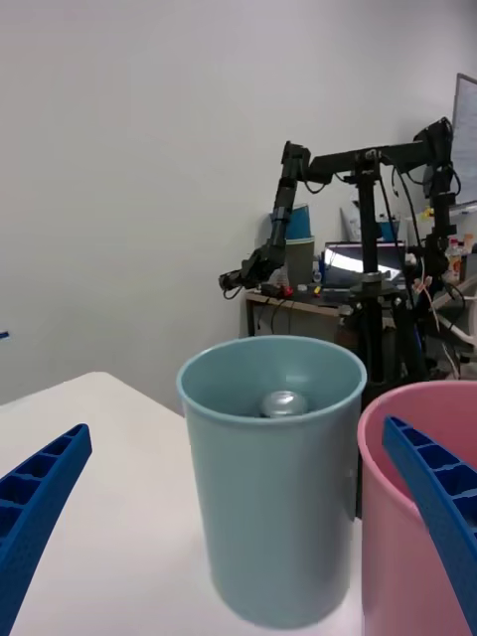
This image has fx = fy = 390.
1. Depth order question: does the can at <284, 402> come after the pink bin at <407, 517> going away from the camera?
Yes
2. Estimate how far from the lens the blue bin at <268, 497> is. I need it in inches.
11.6
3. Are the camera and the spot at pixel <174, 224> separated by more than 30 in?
Yes
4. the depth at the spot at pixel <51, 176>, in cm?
124.2
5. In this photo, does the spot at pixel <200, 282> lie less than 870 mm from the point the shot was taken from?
No
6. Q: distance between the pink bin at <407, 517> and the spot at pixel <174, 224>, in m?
1.526
